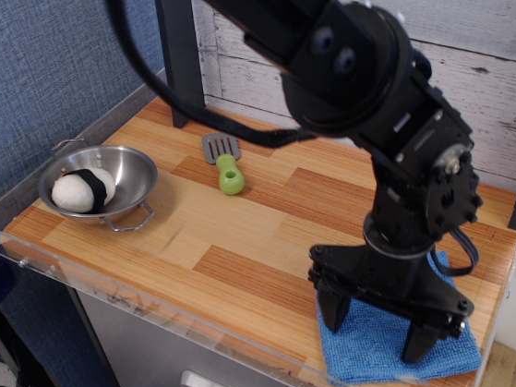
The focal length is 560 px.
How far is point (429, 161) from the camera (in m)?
0.245
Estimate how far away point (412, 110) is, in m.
0.230
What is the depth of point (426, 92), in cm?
22.0
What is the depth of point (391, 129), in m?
0.226
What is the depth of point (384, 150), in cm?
23.4
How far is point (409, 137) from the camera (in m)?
0.228
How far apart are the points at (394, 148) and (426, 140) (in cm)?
1.5
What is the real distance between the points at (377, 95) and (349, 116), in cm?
1.2
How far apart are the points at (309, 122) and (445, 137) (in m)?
0.070
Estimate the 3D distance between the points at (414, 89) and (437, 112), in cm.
1.5
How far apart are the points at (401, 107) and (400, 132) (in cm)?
1.3
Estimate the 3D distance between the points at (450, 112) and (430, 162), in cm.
2.4
